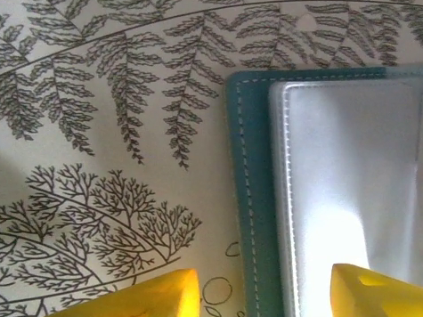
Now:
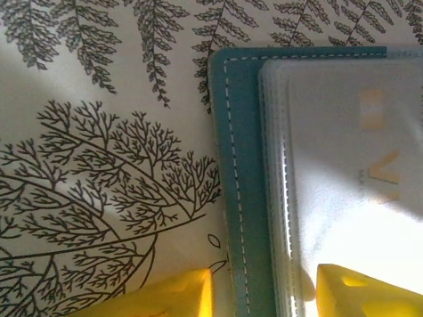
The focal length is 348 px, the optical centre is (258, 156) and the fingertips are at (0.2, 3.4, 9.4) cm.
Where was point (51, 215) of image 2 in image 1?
[40, 264]
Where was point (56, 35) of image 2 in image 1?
[40, 109]
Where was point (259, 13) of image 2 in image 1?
[226, 70]
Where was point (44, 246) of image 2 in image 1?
[35, 291]
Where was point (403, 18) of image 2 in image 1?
[376, 58]
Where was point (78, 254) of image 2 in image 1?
[65, 297]
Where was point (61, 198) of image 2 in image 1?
[49, 249]
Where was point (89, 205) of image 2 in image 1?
[73, 254]
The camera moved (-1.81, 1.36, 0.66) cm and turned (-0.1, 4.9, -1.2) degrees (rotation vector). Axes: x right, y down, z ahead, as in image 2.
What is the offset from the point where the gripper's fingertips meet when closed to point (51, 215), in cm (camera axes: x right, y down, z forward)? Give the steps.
In image 1: (40, 264)
Lens distortion: small
Corrected for the turn = (40, 264) rotated by (0.1, -4.9, 1.2) degrees = (-6, 265)
Shift in x = -6 - 51 = -57 px
Pixels from centre = -6 - 258 = -264 px
Depth = (focal length · move right - pixels from centre · move ahead) / shift = (348 · (-1.81) - (-264) · 0.66) / (-57) = (-629.88 - (-174.24)) / (-57) = -455.64 / (-57) = 8.0 cm
Right of the camera = (x - centre x) · depth / focal length = (51 - 258) · 8.0 / 348 = -4.8 cm
Down from the camera = (y - centre y) · depth / focal length = (215 - 156) · 8.0 / 348 = 1.4 cm
Offset = (right, down, depth) - fingertips = (-4.8, 1.4, 8.0) - (0.2, 3.4, 9.4) = (-5.0, -2.0, -1.4) cm
Is that point where the fingertips would close? no
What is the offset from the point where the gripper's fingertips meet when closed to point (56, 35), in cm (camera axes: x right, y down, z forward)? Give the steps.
In image 1: (40, 109)
Lens distortion: small
Corrected for the turn = (40, 109) rotated by (0.1, -4.9, 1.2) degrees = (-3, 100)
Shift in y = 100 - 35 = 65 px
Pixels from centre = 100 - 156 = -56 px
Depth = (focal length · move down - pixels from centre · move ahead) / shift = (348 · 1.36 - (-56) · 0.66) / 65 = (473.28 - (-36.96)) / 65 = 510.24 / 65 = 7.8 cm
Right of the camera = (x - centre x) · depth / focal length = (56 - 258) · 7.8 / 348 = -4.5 cm
Down from the camera = (y - centre y) · depth / focal length = (35 - 156) · 7.8 / 348 = -2.7 cm
Offset = (right, down, depth) - fingertips = (-4.5, -2.7, 7.8) - (0.2, 3.4, 9.4) = (-4.7, -6.1, -1.6) cm
Is that point where the fingertips would close? no
